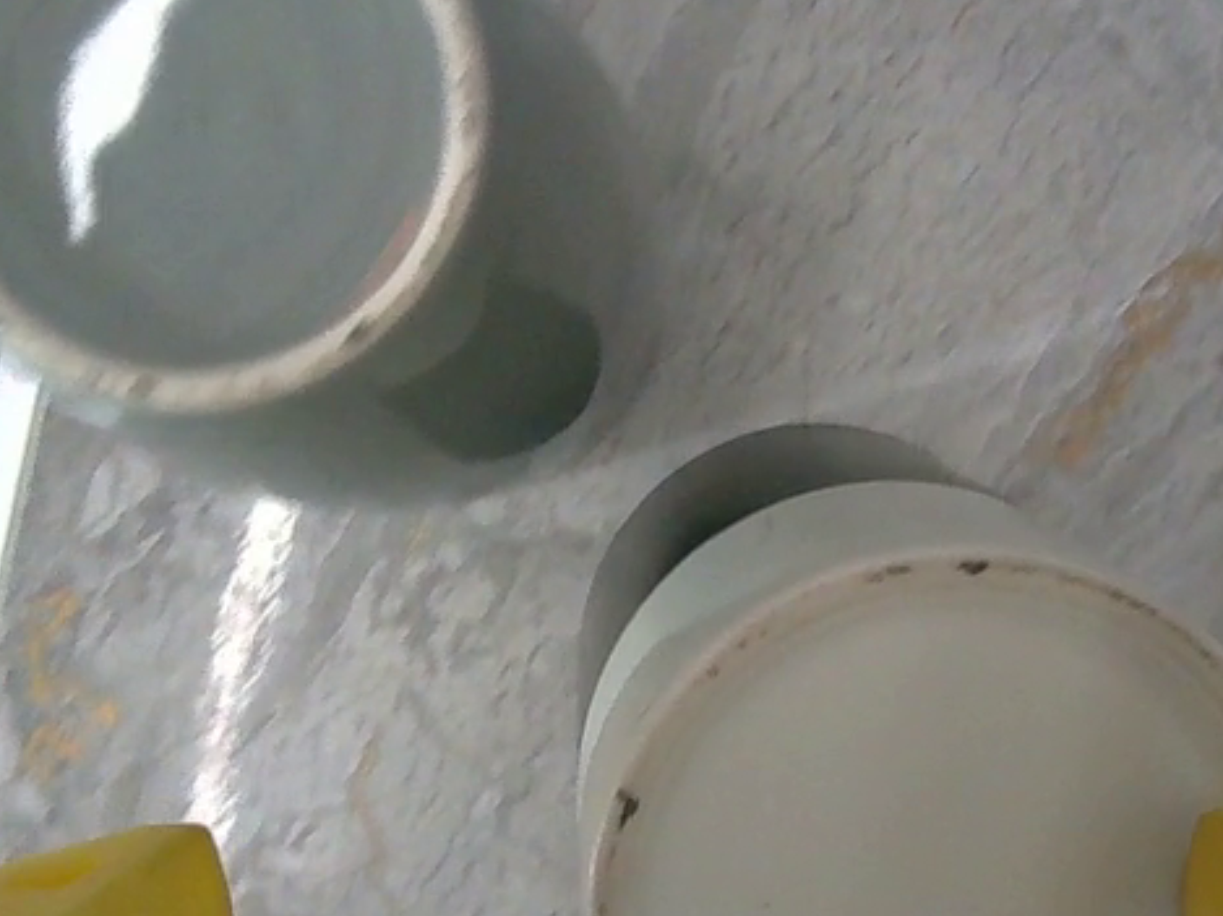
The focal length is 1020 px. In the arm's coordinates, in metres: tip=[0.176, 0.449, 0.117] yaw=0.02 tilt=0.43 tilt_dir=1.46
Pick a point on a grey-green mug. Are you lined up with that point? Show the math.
Grey-green mug: at (183, 116)
Where the gripper would land: (706, 864)
Error right in the image ≈ -0.046 m
Error up in the image ≈ 0.069 m
Image right, in the arm's axes = (cos(yaw), sin(yaw)) = (cos(0.02), sin(0.02)) = (1.000, 0.020)
Image up, in the arm's axes = (-sin(yaw), cos(yaw)) = (-0.020, 1.000)
Move = error right × image right + error up × image up = -0.046 × (1.000, 0.020) + 0.069 × (-0.020, 1.000) = (-0.047, 0.068) m
Goal = tip + move = (0.176, 0.449) + (-0.047, 0.068) = (0.129, 0.517) m
Length of the move = √((-0.047)² + 0.068²) = 0.083 m
Lined up (within 0.02 m)? 0.083 ≥ 0.02, so no
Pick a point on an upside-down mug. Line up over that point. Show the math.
Upside-down mug: at (927, 818)
Where the gripper would land: (706, 864)
Error right in the image ≈ 0.019 m
Error up in the image ≈ 0.005 m
Image right, in the arm's axes = (cos(yaw), sin(yaw)) = (cos(0.02), sin(0.02)) = (1.000, 0.020)
Image up, in the arm's axes = (-sin(yaw), cos(yaw)) = (-0.020, 1.000)
Move = error right × image right + error up × image up = 0.019 × (1.000, 0.020) + 0.005 × (-0.020, 1.000) = (0.019, 0.005) m
Goal = tip + move = (0.176, 0.449) + (0.019, 0.005) = (0.195, 0.454) m
Length of the move = √(0.019² + 0.005²) = 0.01965 m
Lined up before the move (within 0.02 m)? 0.01965 < 0.02, so yes
